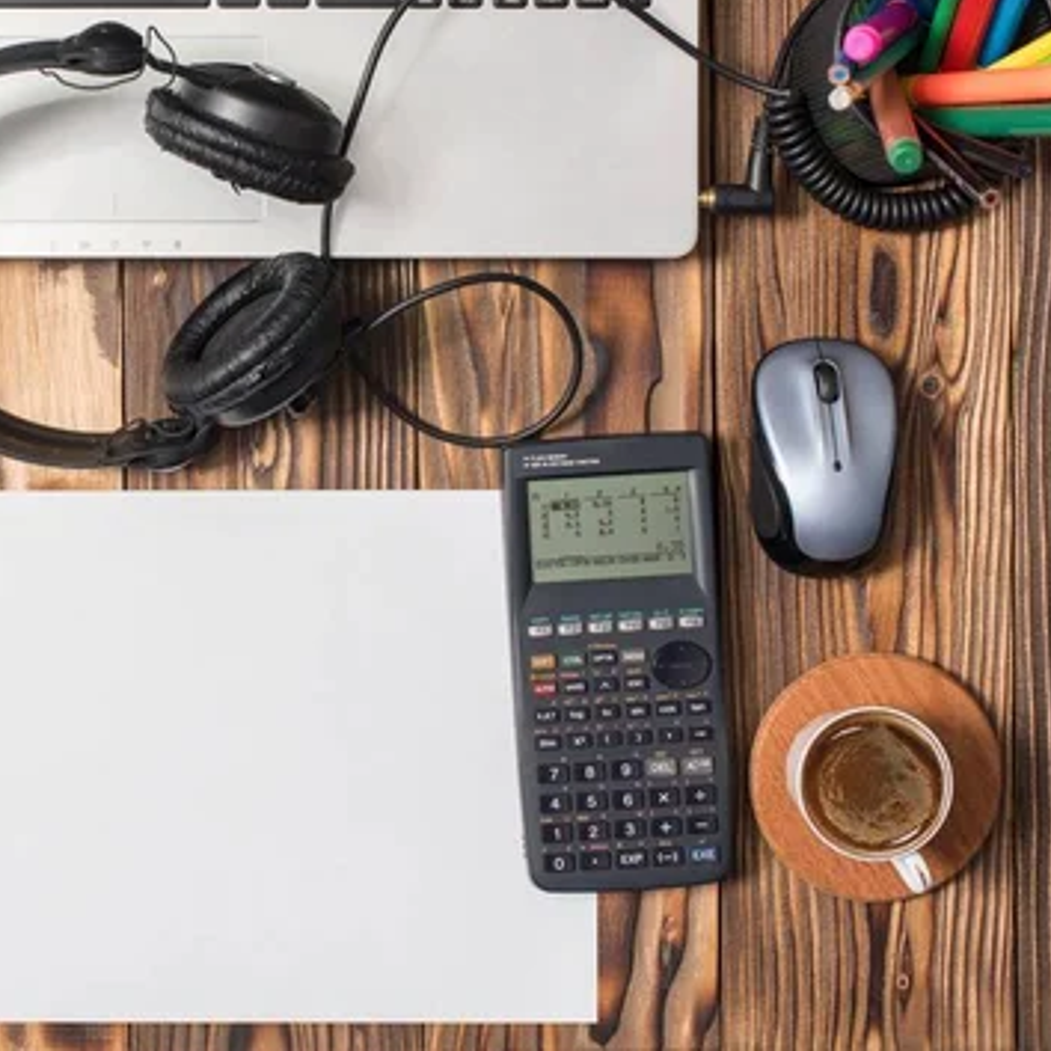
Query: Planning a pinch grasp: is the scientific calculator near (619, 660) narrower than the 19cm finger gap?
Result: Yep
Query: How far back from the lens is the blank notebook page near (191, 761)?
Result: Approximately 1.00m
